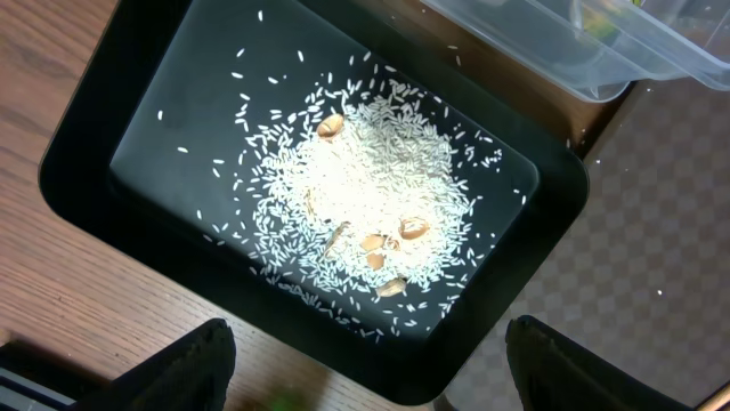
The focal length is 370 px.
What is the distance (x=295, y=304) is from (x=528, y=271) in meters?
0.155

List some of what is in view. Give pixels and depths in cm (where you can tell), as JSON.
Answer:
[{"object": "black tray", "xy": [103, 171], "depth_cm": 23.8}, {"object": "clear tub", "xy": [593, 46]}]

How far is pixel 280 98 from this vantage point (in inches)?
9.15

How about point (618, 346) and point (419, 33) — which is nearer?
point (419, 33)

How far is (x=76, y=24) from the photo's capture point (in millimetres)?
225

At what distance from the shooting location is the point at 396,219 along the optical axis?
247mm

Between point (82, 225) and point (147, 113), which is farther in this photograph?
point (147, 113)

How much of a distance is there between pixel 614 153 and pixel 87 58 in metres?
0.344

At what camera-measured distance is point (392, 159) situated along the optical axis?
239 millimetres

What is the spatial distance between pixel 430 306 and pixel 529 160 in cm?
12.0

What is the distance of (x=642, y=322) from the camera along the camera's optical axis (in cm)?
26.8

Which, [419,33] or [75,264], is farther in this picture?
[75,264]

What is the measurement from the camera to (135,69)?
217 millimetres

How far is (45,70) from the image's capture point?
0.753 feet

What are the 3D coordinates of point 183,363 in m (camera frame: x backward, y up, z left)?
(-0.071, -0.030, 0.036)

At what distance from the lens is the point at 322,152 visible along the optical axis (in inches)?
9.39

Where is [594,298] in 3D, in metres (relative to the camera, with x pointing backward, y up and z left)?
(-0.264, -0.066, -0.163)
